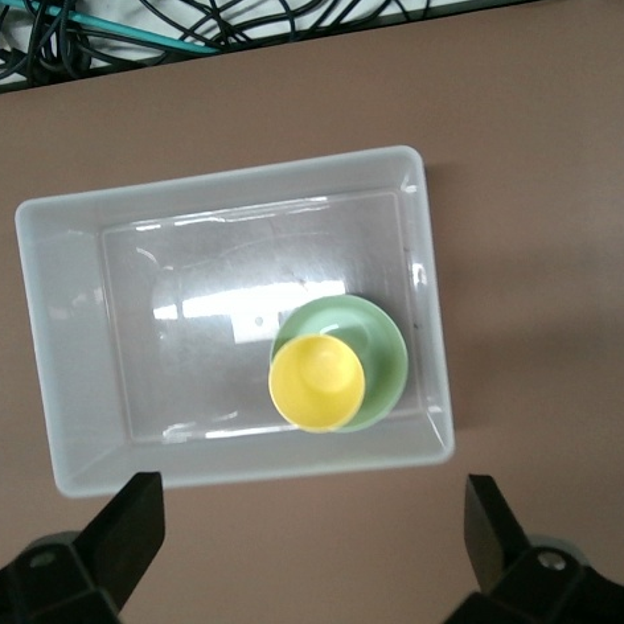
If the picture stays fixed, which way must the frame move to put the box at (65, 360) in the centre, left or right? -> left
When sorting by increasing size, is it an error if the cup comes later than the box at (65, 360)? -> yes
If an opening were sized for the box at (65, 360) but the cup needed to pass through, would it be too narrow or too wide? -> too wide
Suppose the lens faces south horizontally: is the box at (65, 360) more to the east or west of the image centre? -> east
